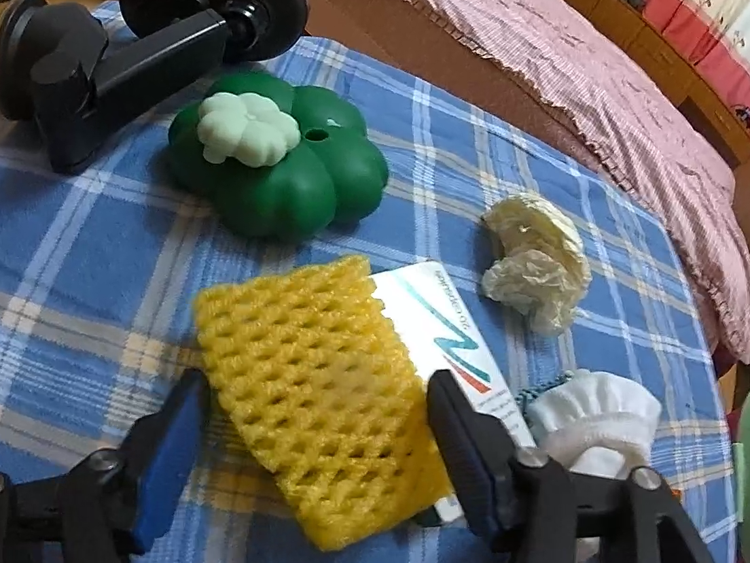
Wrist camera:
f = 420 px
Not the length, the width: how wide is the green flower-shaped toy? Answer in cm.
9.4 cm
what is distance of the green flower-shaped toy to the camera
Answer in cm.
16.4 cm
